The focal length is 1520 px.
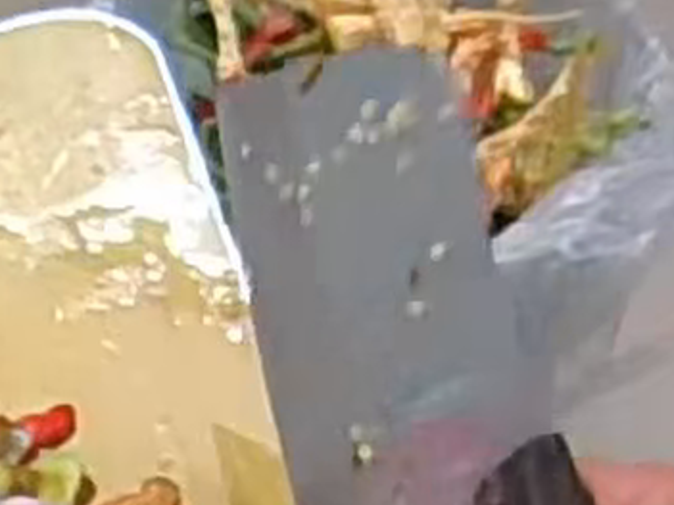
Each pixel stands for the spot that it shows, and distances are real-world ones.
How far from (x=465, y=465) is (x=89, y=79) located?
0.862ft

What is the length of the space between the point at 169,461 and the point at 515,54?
0.318 metres

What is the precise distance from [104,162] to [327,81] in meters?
0.166

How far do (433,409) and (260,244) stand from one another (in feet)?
0.243

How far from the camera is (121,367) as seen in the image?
1.716 ft

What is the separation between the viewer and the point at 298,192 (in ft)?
1.395

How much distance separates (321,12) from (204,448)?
31.0cm

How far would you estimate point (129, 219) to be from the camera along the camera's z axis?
552mm

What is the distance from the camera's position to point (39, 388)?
51.4cm

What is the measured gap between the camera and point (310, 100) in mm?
424

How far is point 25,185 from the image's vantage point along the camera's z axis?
21.84 inches

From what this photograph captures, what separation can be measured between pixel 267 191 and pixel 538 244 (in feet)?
0.726

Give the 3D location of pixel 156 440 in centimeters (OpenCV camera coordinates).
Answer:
(-6.1, 6.4, 50.7)

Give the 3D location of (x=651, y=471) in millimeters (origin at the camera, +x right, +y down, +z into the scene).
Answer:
(77, 54, 375)

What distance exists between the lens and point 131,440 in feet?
1.663

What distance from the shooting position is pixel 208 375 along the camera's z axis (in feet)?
1.712

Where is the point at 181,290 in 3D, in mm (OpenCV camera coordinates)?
(-56, 14, 539)

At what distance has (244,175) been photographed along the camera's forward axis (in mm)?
442
